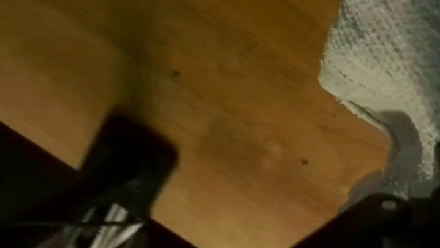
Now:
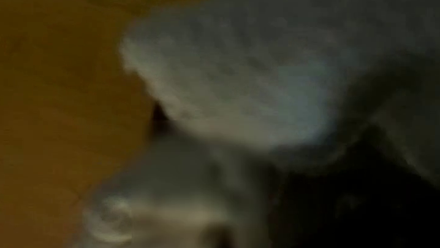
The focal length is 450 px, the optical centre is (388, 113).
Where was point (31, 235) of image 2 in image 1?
out of view
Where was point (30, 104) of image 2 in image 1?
out of view
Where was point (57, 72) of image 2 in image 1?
out of view
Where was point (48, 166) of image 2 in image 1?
out of view
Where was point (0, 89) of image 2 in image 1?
out of view
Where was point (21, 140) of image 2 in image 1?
out of view
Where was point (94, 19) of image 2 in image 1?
out of view
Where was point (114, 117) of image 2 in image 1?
out of view
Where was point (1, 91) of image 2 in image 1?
out of view
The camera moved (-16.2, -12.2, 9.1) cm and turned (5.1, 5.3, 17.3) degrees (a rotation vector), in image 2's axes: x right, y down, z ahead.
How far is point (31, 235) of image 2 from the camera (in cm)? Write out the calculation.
Match in image 1: out of view, so can't triangulate
Estimated depth ≈ 25.7 cm
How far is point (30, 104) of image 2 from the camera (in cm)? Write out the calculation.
Match in image 1: out of view, so can't triangulate
Estimated depth ≈ 24.2 cm
